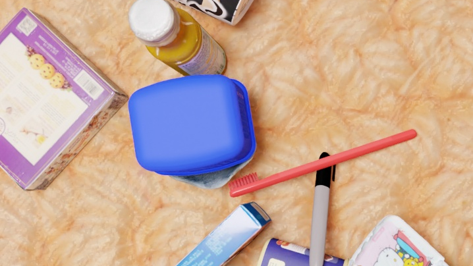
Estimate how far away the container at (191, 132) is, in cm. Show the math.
Endpoints: (130, 125), (253, 125)
Real size ≈ 12.1 cm
Size in the image = 253 − 130 = 123 px
Focal length ≈ 600 px
Distance = focal length × real size ÷ size in the image = 600 × 12.1 ÷ 123 = 59.0 cm
